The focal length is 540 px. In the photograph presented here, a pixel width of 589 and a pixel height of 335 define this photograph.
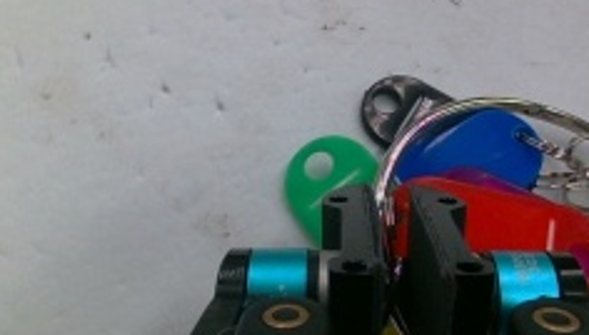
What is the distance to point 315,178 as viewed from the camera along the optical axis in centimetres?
12.8

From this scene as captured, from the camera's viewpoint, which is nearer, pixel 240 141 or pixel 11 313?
pixel 11 313

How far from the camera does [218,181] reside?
12.7 cm

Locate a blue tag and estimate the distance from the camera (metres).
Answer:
[475,151], 0.118 metres

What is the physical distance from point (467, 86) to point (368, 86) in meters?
0.028

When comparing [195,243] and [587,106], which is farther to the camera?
[587,106]

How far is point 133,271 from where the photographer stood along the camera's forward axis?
115 millimetres

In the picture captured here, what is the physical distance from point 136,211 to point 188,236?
0.013 m

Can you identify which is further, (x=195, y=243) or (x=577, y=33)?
(x=577, y=33)

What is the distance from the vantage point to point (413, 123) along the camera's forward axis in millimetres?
118

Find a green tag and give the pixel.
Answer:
(323, 178)

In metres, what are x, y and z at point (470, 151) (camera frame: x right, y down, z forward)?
(0.039, -0.004, 0.118)

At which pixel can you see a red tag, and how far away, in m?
(525, 226), 0.096 m

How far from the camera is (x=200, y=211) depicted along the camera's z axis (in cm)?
12.3

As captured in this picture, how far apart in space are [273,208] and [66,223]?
0.145 ft

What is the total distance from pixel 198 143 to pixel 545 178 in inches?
3.39

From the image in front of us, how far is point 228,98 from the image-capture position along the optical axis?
0.138 meters

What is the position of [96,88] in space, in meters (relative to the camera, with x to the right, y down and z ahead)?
(-0.047, -0.019, 0.135)

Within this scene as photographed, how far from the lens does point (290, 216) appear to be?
0.124m

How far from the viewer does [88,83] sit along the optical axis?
0.446ft
